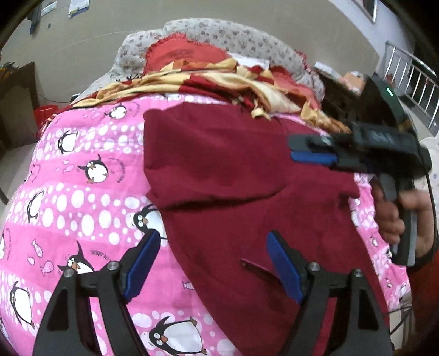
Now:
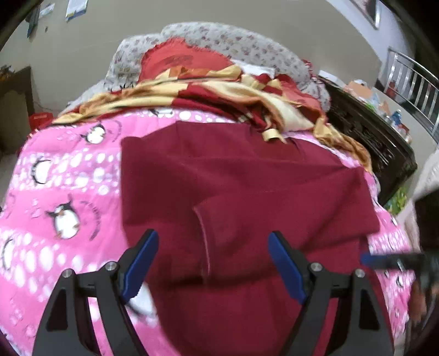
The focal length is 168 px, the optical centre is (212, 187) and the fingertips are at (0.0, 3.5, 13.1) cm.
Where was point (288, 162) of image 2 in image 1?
[270, 132]
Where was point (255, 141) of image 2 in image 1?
[244, 117]
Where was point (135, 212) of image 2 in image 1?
[155, 159]
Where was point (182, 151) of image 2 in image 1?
[188, 122]
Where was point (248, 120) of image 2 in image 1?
[240, 102]
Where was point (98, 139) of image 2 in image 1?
[121, 115]
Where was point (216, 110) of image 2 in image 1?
[213, 95]
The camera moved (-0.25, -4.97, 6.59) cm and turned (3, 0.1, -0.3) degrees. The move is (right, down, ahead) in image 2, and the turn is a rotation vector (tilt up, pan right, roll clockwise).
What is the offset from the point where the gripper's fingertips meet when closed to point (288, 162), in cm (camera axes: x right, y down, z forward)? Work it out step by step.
Match in image 1: (270, 132)
Lens distortion: too large to triangulate
Depth ≈ 23.1 cm
Right of the camera ≈ 11.3 cm
Down from the camera ≈ -3.7 cm
From the fingertips = (right, down, depth) − fingertips = (11.3, -3.7, 23.1) − (0.0, 3.5, 13.1) = (11.3, -7.2, 10.0) cm
Between the fingers? no
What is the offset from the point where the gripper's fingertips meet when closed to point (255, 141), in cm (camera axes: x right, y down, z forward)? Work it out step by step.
Match in image 1: (244, 117)
Lens distortion: too large to triangulate
Depth ≈ 24.6 cm
Right of the camera ≈ 6.6 cm
Down from the camera ≈ -7.1 cm
From the fingertips = (right, down, depth) − fingertips = (6.6, -7.1, 24.6) − (0.0, 3.5, 13.1) = (6.6, -10.6, 11.5) cm
Between the fingers? no
